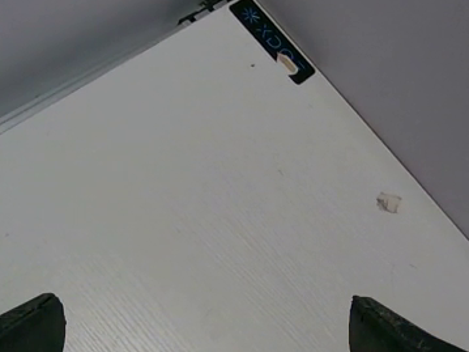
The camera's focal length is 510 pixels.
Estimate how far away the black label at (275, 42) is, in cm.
54.0
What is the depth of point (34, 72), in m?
0.442
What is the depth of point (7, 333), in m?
0.111
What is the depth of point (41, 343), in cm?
13.1
